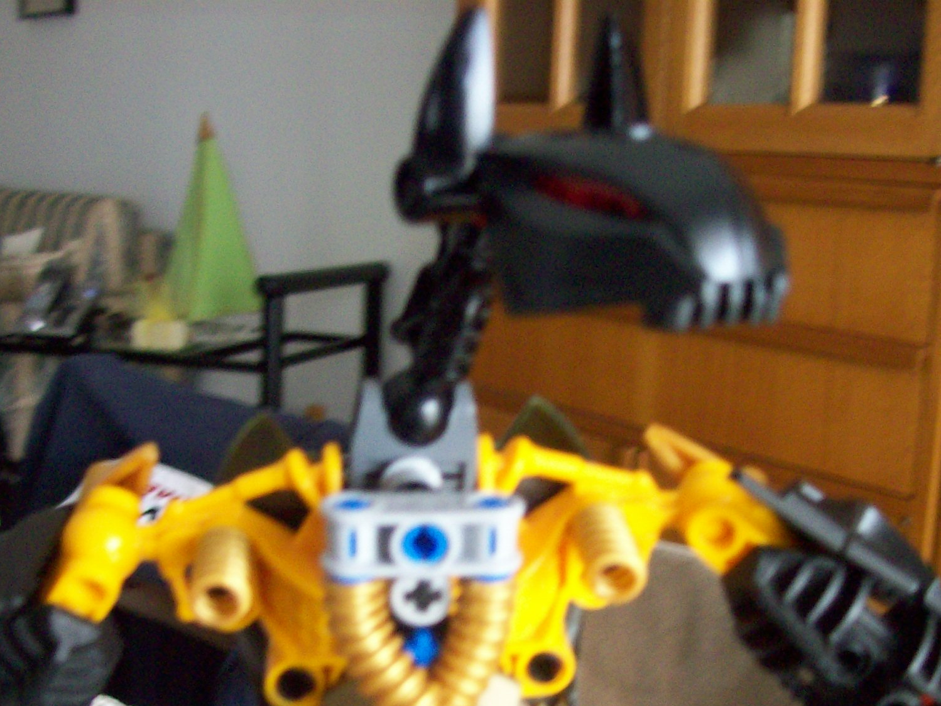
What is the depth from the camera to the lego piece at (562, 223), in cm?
20.3
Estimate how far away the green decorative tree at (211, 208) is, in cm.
255.7
